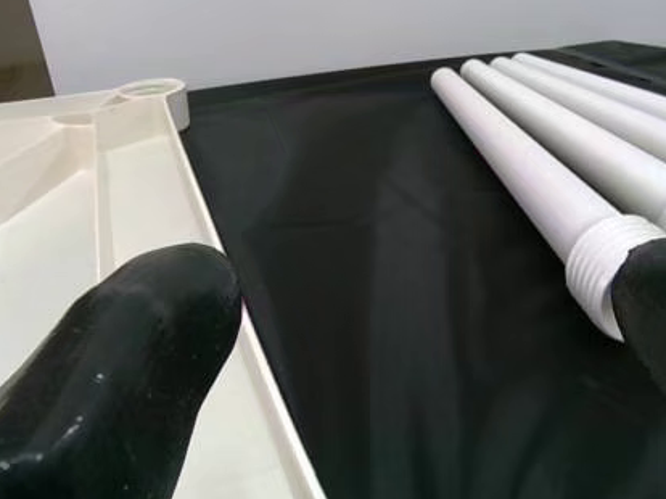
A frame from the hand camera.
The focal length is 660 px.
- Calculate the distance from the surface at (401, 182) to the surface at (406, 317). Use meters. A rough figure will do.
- 0.16 m
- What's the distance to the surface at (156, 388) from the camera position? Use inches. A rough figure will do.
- 3 in
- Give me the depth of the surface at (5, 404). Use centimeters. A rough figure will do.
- 6 cm
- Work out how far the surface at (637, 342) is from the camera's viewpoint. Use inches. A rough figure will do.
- 4 in
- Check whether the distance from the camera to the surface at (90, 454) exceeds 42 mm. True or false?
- true
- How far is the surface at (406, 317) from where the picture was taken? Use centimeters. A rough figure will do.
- 33 cm
